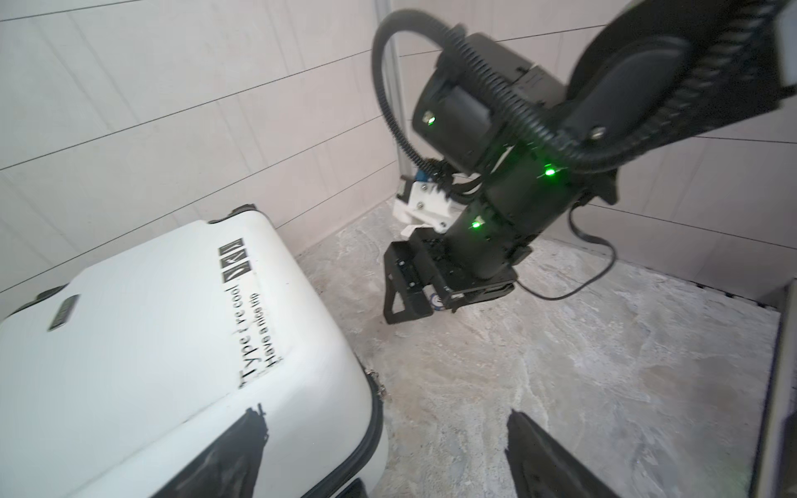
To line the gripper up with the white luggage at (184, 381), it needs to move 136 mm to the left.
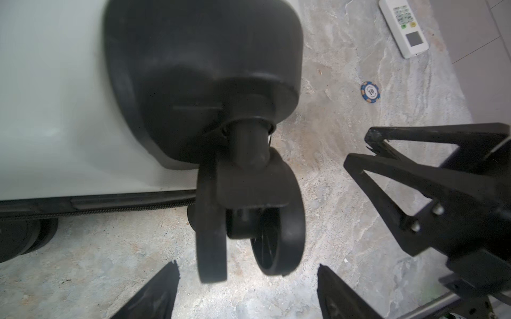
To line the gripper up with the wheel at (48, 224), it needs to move 225 mm to the left.
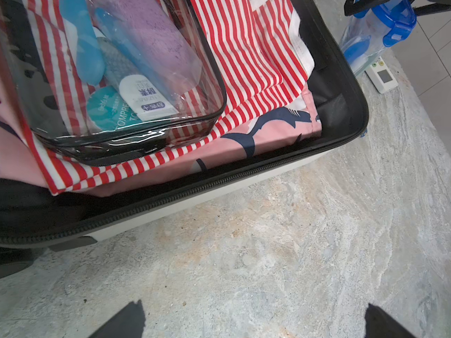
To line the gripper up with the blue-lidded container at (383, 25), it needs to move 171 mm to the right.
